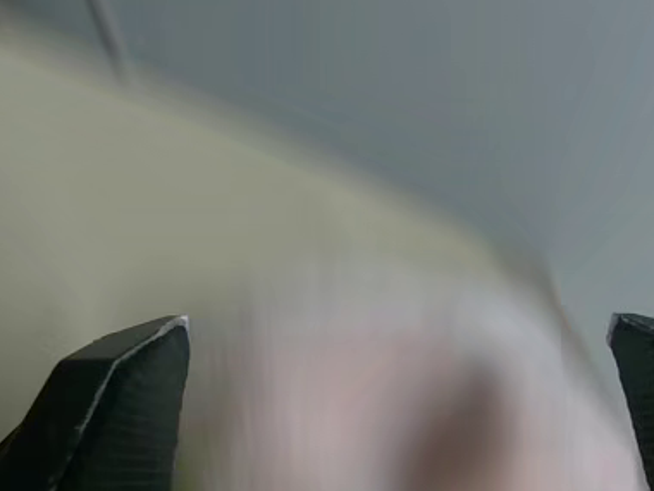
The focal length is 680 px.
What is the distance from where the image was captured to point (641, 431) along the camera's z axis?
0.091 metres

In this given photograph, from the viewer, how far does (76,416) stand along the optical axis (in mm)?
66

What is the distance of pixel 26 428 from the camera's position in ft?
0.217

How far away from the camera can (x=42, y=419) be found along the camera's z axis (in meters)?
0.067

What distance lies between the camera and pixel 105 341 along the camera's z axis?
9.1cm

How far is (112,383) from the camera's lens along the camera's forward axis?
2.85 inches
